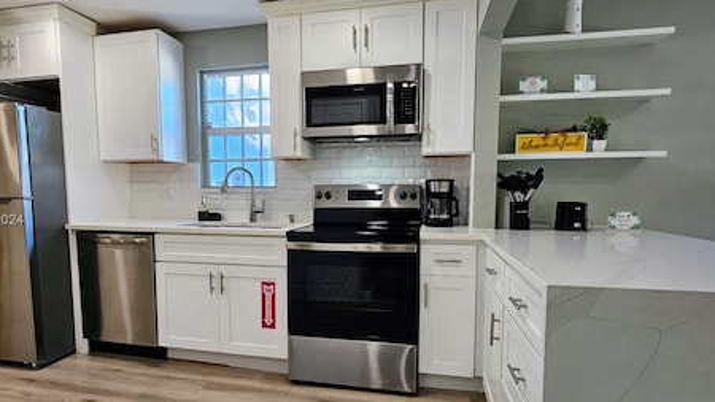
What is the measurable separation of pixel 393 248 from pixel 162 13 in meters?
2.30

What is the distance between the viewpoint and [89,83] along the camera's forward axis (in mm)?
2994

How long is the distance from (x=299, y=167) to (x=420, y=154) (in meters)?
0.88

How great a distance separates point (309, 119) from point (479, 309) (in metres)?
1.53

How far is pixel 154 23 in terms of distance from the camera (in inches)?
123

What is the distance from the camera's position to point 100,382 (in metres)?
2.36

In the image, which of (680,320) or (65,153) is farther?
(65,153)

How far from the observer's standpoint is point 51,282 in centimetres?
262

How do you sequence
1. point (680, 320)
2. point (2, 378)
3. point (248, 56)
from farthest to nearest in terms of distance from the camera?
point (248, 56) → point (2, 378) → point (680, 320)

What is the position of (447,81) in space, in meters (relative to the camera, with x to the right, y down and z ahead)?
(0.53, -0.71, 2.63)

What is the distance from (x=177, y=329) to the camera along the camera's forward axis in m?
2.64

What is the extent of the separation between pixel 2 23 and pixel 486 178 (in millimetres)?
3397

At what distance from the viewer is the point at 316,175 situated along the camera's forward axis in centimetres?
309

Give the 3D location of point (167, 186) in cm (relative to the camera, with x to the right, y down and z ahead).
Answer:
(-156, -11, 334)

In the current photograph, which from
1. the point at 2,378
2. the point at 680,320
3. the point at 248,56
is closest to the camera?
the point at 680,320

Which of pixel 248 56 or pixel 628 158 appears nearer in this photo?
pixel 628 158

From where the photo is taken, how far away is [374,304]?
233 centimetres

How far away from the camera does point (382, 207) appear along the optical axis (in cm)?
283

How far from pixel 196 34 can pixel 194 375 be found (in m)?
2.53

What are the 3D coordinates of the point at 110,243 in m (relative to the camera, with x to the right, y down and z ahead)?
(-1.67, 0.29, 2.72)

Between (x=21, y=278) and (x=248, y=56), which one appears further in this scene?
(x=248, y=56)

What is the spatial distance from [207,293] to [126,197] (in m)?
1.37

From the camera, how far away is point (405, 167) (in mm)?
2971
